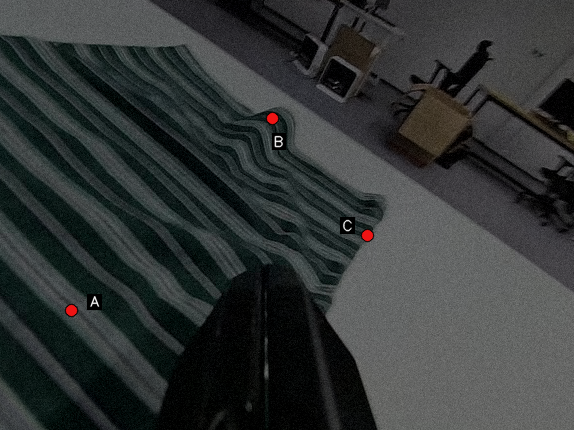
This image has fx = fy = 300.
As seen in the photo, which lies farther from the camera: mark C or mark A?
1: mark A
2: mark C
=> 2
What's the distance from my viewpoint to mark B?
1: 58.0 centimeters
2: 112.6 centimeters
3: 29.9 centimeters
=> 3
